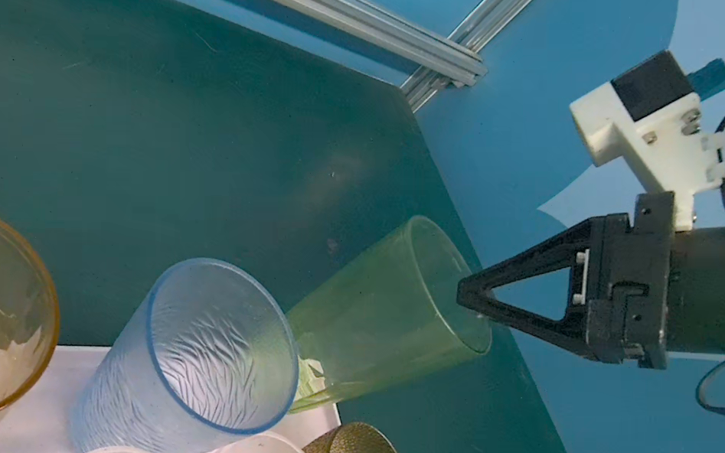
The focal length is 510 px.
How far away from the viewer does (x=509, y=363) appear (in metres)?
0.698

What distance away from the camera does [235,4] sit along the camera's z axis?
0.645 m

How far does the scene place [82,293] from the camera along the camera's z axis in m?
0.321

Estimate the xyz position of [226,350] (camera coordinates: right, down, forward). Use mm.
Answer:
(-74, 63, 270)

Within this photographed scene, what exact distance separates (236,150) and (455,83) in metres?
0.478

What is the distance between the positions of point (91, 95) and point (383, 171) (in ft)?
1.273

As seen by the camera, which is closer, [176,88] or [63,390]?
[63,390]

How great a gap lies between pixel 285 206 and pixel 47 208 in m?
0.247

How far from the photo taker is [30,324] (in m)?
0.178

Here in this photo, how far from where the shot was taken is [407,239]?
32.5cm

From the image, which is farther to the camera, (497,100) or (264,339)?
(497,100)

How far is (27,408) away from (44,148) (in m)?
0.191

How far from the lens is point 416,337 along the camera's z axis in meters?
0.314

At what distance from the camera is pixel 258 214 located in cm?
49.8

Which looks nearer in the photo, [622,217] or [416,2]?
[622,217]

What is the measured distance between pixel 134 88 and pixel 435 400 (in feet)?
1.355

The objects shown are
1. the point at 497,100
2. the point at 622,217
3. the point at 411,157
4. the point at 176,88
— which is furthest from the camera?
the point at 497,100

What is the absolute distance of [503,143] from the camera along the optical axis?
0.856 meters

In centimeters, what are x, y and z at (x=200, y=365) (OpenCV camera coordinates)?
(-9.0, 7.3, 27.4)

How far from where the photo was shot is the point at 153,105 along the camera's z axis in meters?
0.468

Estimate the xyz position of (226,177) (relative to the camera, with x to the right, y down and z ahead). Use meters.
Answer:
(-0.130, -0.043, 0.490)

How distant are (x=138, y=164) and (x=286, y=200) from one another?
0.165 m

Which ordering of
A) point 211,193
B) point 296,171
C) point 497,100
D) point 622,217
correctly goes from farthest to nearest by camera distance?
point 497,100
point 296,171
point 211,193
point 622,217
